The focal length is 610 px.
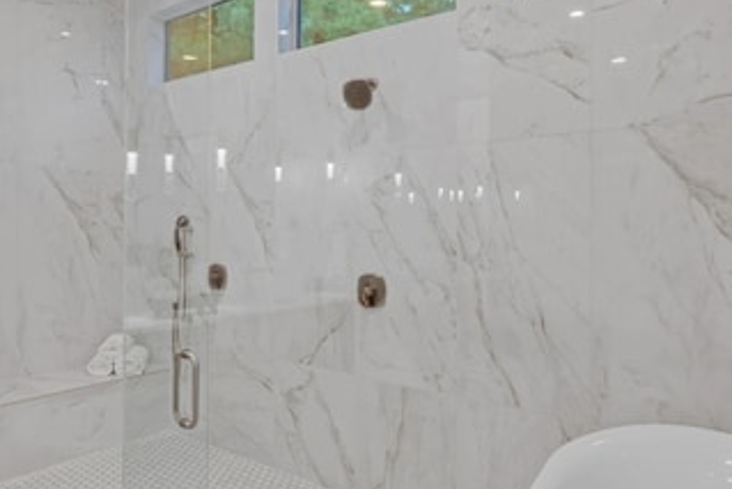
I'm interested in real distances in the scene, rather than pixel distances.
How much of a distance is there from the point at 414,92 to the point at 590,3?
0.76 meters

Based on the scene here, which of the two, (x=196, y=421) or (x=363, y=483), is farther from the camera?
(x=363, y=483)

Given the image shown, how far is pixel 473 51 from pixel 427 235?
76cm

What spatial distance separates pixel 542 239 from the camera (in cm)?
233

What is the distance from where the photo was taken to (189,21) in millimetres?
2337

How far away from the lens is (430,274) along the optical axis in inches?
103

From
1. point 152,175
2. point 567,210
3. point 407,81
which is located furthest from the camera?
point 407,81

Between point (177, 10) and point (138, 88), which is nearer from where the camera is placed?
point (138, 88)

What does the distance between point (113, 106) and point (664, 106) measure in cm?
202

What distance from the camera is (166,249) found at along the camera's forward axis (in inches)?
75.2

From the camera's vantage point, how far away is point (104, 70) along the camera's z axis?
255 centimetres

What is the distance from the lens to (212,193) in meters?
3.13

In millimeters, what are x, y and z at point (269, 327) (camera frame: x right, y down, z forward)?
(-524, 440, 3165)

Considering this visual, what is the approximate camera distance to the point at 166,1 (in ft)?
7.02

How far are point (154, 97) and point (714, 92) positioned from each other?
176 cm

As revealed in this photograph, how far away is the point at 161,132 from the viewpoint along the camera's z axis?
1.96 meters

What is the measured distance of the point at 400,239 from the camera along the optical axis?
8.89 ft

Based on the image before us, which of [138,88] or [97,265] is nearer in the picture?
[138,88]

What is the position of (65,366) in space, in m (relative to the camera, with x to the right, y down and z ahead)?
(-1.57, 0.63, 3.00)

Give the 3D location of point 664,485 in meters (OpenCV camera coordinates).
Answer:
(0.85, 0.70, 1.83)

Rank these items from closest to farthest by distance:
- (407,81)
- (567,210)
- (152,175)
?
(152,175), (567,210), (407,81)

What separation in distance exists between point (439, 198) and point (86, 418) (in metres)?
2.05

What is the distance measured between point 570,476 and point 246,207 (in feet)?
6.82
